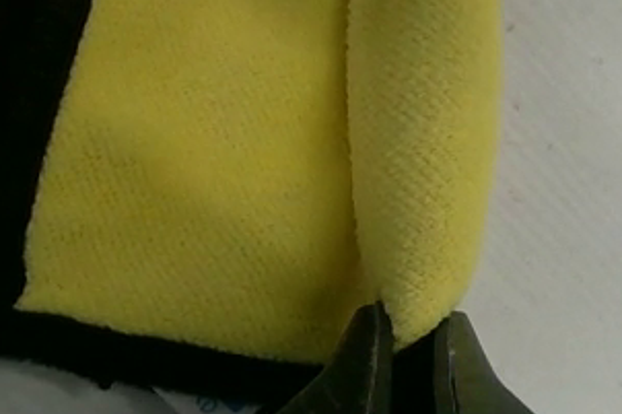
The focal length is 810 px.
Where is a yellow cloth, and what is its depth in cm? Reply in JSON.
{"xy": [270, 155], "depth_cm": 14.9}
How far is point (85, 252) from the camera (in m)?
0.14
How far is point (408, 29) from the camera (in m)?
0.14
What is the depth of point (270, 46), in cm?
15.3
